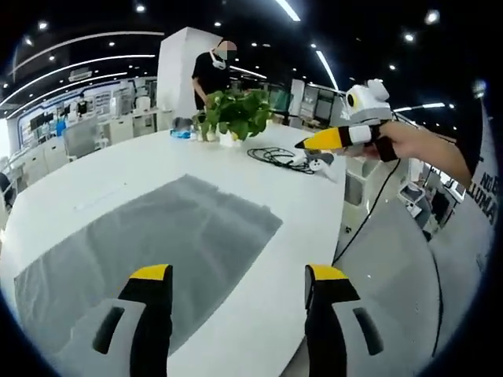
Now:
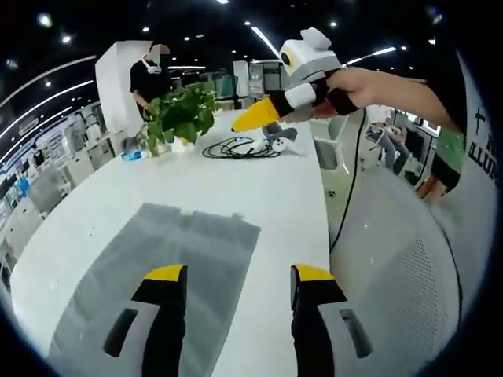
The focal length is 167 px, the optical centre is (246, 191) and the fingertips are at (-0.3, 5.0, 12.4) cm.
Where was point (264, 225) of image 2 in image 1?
[286, 221]
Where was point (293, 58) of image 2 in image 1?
[357, 101]
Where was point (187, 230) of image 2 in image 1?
[221, 205]
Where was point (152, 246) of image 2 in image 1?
[186, 207]
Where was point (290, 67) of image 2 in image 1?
[352, 108]
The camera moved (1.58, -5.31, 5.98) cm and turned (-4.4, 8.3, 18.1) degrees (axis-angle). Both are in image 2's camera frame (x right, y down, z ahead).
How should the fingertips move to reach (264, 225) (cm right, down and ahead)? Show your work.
Same point in image 1: (286, 221)
Lens distortion: small
With the camera's turn undone = (286, 221) rotated by (4.4, -8.3, -18.1) degrees = (266, 198)
Disparity in y = 198 - 225 = -27 px
Pixels from centre = 198 - 191 = 7 px
Depth = (focal length × move down - pixels from centre × move ahead) / disparity = (167 × (-5.31) - 7 × 5.98) / (-27) = (-886.77 - 41.86) / (-27) = -928.63 / (-27) = 34.4 cm
Right of the camera ≈ 3.9 cm
Down from the camera ≈ 7.1 cm
Offset = (right, down, depth) - fingertips = (3.9, 7.1, 34.4) - (-0.3, 5.0, 12.4) = (4.2, 2.1, 22.0) cm
Between the fingers? no
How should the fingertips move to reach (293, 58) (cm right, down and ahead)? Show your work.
Same point in image 1: (357, 101)
Lens distortion: too large to triangulate
Estimated depth ≈ 16.1 cm
Right of the camera ≈ 6.3 cm
Down from the camera ≈ -17.5 cm
Offset = (right, down, depth) - fingertips = (6.3, -17.5, 16.1) - (-0.3, 5.0, 12.4) = (6.6, -22.5, 3.7) cm
Between the fingers? no
